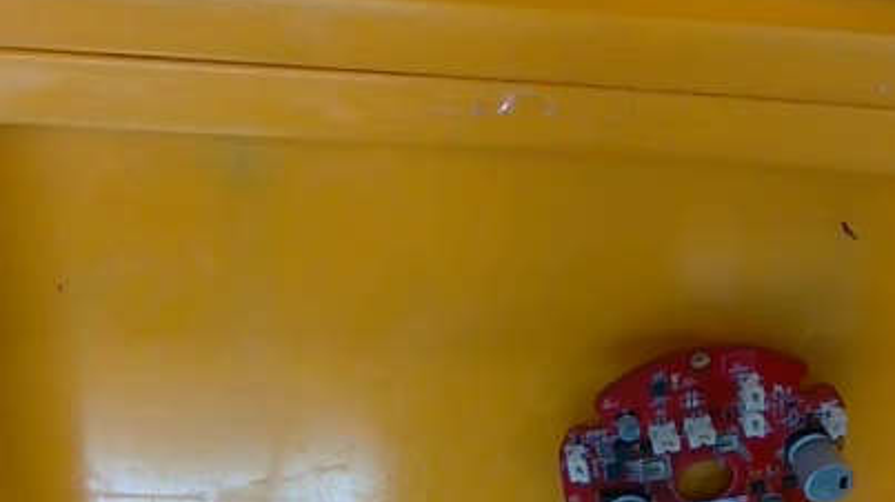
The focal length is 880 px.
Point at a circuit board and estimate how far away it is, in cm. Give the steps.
Pixel: (700, 447)
Edges: (563, 473), (844, 432)
Size in the image = √((844 - 563)² + (473 - 432)²) = 284 px
Real size ≈ 8.9 cm
Depth = focal length · real size / size in the image = 880 · 8.9 / 284 = 27.6 cm
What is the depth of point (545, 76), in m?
0.181
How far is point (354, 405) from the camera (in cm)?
27.2
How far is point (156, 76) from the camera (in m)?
0.176
